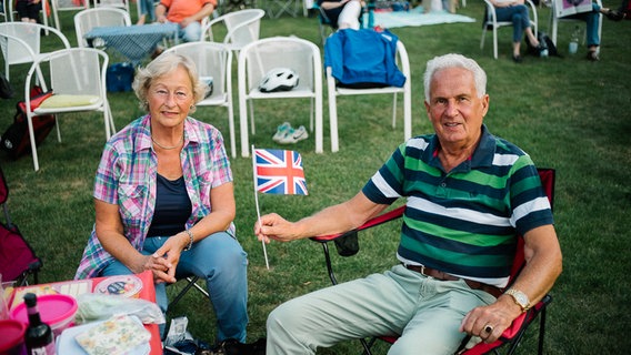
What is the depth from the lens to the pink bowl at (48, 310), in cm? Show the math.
Opposite edges: (9, 315), (75, 315)
Physical size parallel to the image plane ≈ 20.2 cm
Size in the image = 75 - 9 = 66 px
Focal length ≈ 610 px
Distance from the camera = focal length × physical size / size in the image = 610 × 20.2 / 66 = 186.7 cm
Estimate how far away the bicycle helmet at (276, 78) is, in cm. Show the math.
Opposite edges: (260, 81), (299, 78)
Physical size parallel to the image plane ≈ 36.0 cm
Size in the image = √((299 - 260)² + (81 - 78)²) = 39 px
Distance from the camera = focal length × physical size / size in the image = 610 × 36.0 / 39 = 563.1 cm
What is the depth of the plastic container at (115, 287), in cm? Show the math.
Opposite edges: (98, 282), (142, 288)
Physical size parallel to the image plane ≈ 15.4 cm
Size in the image = √((142 - 98)² + (288 - 282)²) = 44 px
Distance from the camera = focal length × physical size / size in the image = 610 × 15.4 / 44 = 213.5 cm
